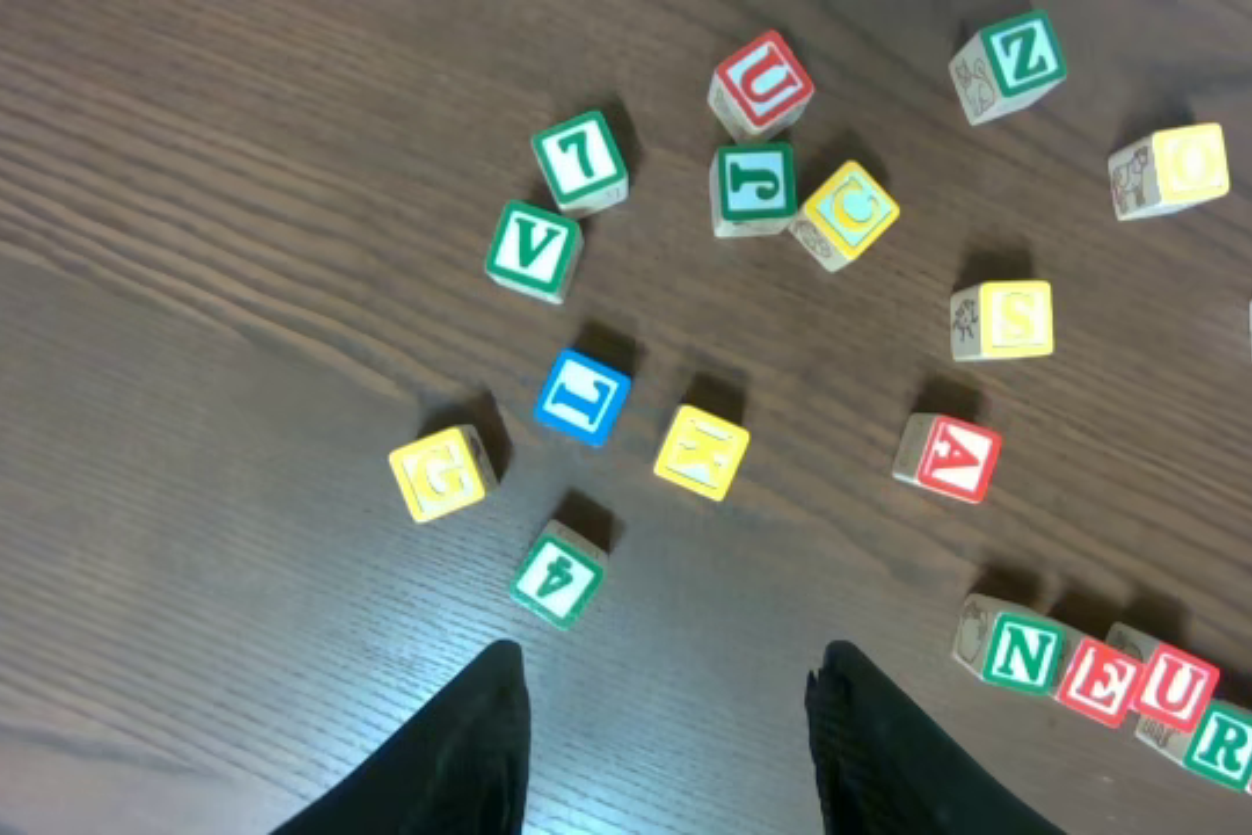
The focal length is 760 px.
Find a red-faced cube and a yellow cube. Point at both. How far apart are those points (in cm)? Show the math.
Red-faced cube: at (1104, 673), depth ≈ 30.8 cm
Yellow cube: at (708, 441), depth ≈ 29.9 cm
Difference across the image ≈ 19.0 cm
Depth difference = 30.8 - 29.9 = 0.9 cm
Total distance = √(difference across the image² + depth difference²) = √(19.0² + 0.9²) = 19.0 cm
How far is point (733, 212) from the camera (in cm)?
29.8
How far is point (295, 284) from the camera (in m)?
0.321
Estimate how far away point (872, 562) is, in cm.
33.4
